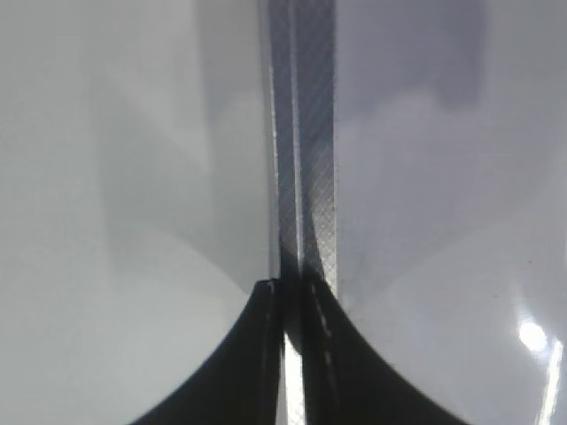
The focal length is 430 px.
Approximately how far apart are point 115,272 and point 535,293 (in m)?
0.11

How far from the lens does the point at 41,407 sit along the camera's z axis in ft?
0.37

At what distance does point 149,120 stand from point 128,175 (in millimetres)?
14

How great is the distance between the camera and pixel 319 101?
0.323 ft

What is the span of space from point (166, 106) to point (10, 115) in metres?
0.03

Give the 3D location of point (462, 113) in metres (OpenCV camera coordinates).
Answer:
(0.043, -0.020, 0.105)

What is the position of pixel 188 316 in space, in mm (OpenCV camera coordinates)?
(-24, 30, 112)

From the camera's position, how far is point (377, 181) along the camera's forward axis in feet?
0.35

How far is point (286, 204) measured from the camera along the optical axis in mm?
105

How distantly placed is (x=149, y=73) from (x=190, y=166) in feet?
0.07

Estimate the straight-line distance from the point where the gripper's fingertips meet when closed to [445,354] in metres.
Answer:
0.04

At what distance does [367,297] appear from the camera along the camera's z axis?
0.376ft

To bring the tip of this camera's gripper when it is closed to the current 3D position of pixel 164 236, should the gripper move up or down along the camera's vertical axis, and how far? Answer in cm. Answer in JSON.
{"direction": "up", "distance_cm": 2.6}

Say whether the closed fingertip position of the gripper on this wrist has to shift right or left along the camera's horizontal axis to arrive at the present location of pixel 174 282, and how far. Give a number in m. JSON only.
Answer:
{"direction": "left", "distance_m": 0.030}

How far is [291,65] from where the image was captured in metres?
0.10

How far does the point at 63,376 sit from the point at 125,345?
0.057 feet

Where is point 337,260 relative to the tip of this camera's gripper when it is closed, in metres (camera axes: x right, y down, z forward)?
(0.011, -0.019, -0.009)

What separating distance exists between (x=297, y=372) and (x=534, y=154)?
0.08 metres

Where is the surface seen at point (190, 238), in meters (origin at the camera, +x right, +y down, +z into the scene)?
(-0.023, 0.010, 0.106)

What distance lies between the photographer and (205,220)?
10.5cm

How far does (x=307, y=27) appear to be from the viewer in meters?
0.09

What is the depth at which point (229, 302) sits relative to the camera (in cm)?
11.3
